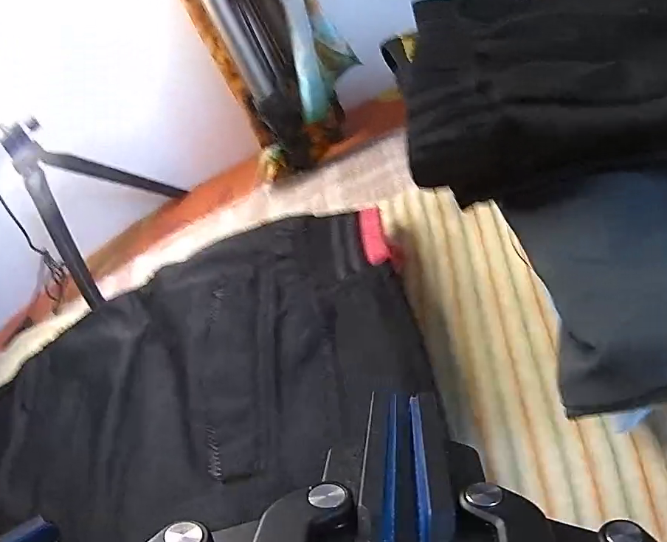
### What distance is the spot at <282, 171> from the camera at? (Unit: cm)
34.6

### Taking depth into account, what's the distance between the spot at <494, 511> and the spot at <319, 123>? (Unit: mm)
317

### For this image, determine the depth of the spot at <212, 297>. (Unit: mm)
265

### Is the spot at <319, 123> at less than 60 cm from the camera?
Yes.

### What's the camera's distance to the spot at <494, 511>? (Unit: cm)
6.1

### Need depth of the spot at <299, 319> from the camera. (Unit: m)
0.228

